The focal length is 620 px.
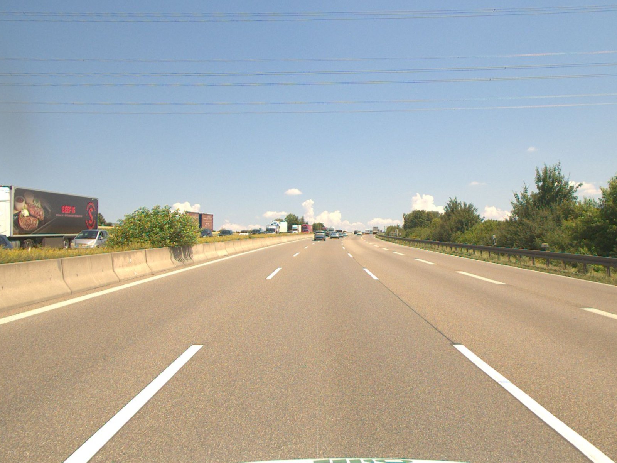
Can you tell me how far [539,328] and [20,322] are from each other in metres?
8.46

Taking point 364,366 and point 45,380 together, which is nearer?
point 45,380

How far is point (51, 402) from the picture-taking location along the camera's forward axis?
5.60 meters

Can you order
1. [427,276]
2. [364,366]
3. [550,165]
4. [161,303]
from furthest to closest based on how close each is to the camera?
[550,165] > [427,276] > [161,303] > [364,366]

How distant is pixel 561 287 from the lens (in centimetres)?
1775

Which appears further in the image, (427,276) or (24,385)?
(427,276)

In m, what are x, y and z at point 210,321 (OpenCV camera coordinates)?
(-1.64, 1.45, 10.51)

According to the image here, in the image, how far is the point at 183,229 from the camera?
25.9 meters

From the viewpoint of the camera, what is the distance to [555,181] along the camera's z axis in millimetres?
41502

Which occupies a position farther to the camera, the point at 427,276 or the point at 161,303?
the point at 427,276

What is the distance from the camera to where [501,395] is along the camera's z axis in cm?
601

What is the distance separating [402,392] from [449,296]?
9.33 meters

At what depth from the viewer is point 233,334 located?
30.4ft

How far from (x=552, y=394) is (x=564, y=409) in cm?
59

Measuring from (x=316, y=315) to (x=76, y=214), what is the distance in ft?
129

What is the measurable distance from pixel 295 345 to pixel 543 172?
3691 cm

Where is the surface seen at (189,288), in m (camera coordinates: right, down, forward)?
(-3.11, 1.43, 16.36)

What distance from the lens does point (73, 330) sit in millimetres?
9634

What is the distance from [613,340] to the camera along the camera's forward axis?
9002 mm

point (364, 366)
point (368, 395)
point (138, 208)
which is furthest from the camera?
point (138, 208)

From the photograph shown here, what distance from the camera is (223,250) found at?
124 feet

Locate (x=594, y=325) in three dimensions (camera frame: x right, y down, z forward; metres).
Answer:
(4.89, 1.53, 10.47)

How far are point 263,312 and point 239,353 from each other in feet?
12.8
